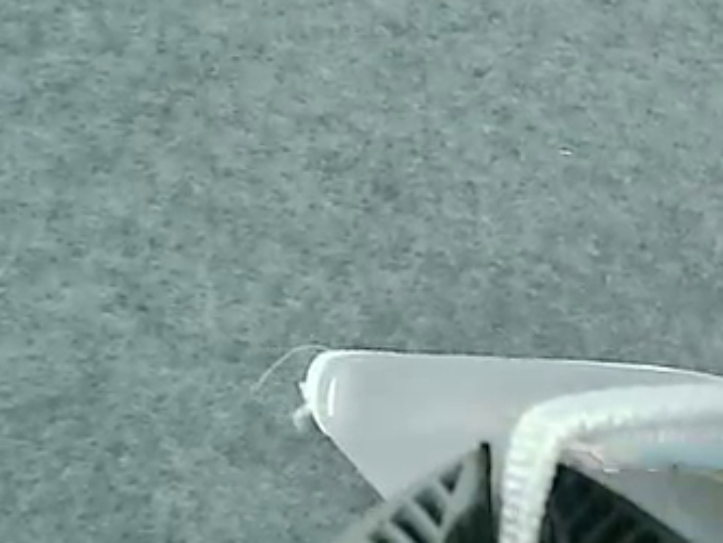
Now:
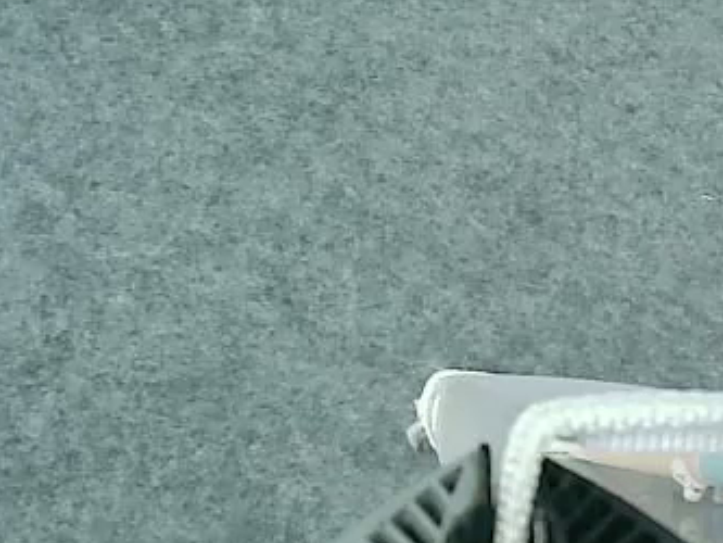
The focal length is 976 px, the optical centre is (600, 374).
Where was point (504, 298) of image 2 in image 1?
[368, 277]
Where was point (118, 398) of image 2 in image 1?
out of view
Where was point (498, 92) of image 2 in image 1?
[339, 70]
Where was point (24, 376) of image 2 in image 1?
out of view
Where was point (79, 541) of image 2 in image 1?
out of view
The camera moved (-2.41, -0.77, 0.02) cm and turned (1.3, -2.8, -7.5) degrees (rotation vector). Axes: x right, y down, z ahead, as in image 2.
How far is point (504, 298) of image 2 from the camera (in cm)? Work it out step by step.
Same point in image 1: (368, 277)
Lens distortion: small
Without the rotation = (368, 277) rotated by (-1.3, 2.8, 7.5) degrees = (431, 274)
Shift in x = 431 - 504 = -73 px
Pixels from centre = 431 - 600 = -169 px
Depth = (focal length * move right - pixels from centre * move ahead) / shift = (976 * (-2.41) - (-169) * 0.02) / (-73) = (-2352.16 - (-3.38)) / (-73) = -2348.78 / (-73) = 32.2 cm
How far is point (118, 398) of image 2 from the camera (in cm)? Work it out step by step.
Same point in image 1: out of view, so can't triangulate
Depth by eye: about 28.9 cm
